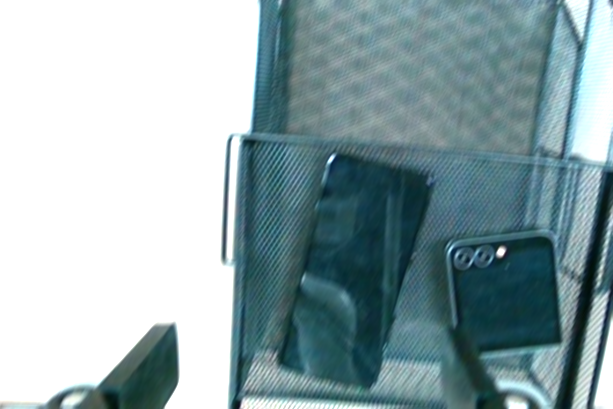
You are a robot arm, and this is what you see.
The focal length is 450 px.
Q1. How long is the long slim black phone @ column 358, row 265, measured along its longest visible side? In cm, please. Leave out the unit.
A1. 16.3

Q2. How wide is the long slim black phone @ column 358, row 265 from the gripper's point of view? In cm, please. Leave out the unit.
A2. 6.9

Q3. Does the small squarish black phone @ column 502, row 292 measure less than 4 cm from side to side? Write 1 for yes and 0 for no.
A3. 0

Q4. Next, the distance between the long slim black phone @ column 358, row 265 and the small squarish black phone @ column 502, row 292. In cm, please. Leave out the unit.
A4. 9.8

